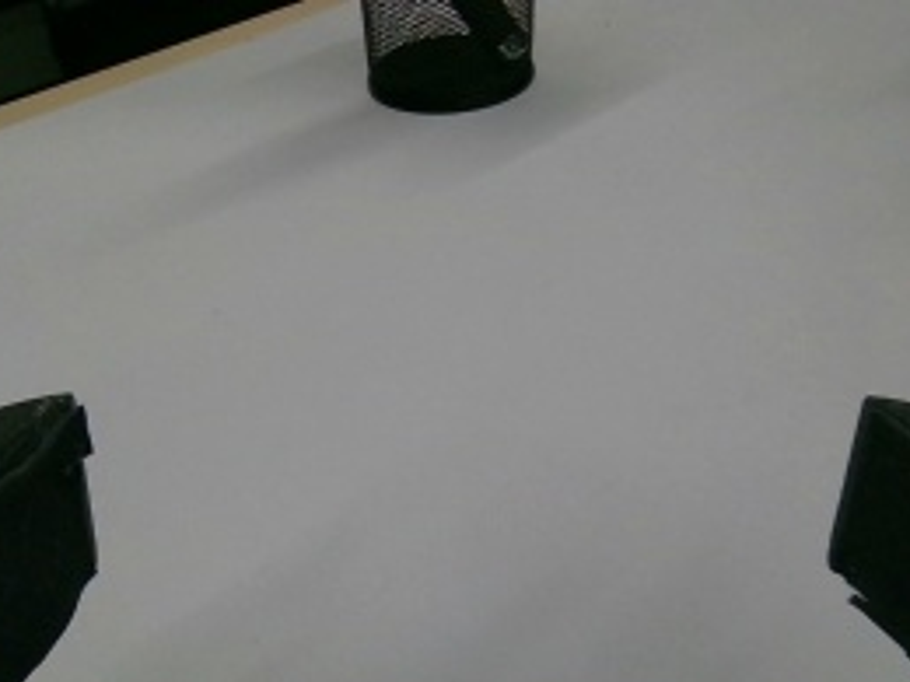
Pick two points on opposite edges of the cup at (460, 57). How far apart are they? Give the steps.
Physical size ≈ 8.0 cm
Endpoints: (369, 57), (533, 57)
Size in pixels = 533 - 369 = 164 px
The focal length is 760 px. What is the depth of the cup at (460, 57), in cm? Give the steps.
Distance from the camera = focal length * physical size / size in pixels = 760 * 8.0 / 164 = 37.1 cm
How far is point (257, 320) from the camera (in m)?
0.254
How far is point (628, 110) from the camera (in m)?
0.344
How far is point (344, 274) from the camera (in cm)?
26.9
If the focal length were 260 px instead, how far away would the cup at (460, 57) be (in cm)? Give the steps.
Distance from the camera = focal length * physical size / size in pixels = 260 * 8.0 / 164 = 12.7 cm
